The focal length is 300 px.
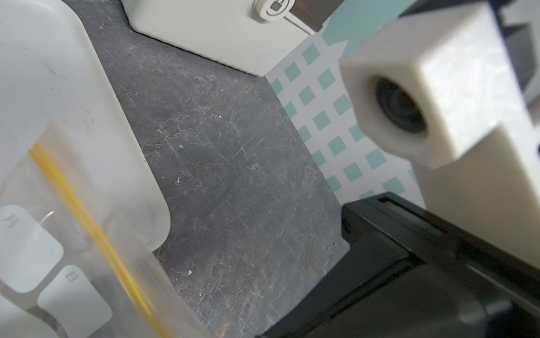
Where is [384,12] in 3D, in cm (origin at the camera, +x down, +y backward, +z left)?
(-25.9, -59.6, -19.6)

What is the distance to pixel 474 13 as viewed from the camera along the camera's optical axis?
0.250 ft

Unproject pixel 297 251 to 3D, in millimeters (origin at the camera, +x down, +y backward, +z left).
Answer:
(107, -425, -34)

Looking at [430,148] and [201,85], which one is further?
[201,85]

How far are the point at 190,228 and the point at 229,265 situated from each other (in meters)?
0.056

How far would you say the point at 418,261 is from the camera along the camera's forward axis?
113 mm

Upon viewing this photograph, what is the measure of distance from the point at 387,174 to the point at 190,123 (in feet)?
1.329

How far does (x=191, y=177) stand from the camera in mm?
331

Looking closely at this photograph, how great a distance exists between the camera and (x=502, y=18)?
0.077m

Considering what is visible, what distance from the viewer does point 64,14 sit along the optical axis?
28.8 centimetres

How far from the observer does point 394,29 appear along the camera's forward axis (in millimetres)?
92

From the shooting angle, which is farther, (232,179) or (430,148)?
(232,179)

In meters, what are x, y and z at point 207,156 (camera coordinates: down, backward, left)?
(-0.014, -0.374, 0.081)

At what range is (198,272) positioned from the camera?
27.5 centimetres

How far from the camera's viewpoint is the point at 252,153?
18.25 inches

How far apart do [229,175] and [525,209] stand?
1.055 feet

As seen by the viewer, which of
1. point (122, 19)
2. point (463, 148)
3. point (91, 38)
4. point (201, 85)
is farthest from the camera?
point (201, 85)

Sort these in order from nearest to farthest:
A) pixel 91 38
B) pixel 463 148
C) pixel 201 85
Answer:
pixel 463 148 < pixel 91 38 < pixel 201 85

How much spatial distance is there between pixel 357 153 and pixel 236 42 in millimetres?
316

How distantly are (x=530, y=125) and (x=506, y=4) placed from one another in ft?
0.083

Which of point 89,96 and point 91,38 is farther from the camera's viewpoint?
point 91,38

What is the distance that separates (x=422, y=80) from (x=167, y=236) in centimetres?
24.4

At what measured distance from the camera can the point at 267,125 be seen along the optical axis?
552 mm
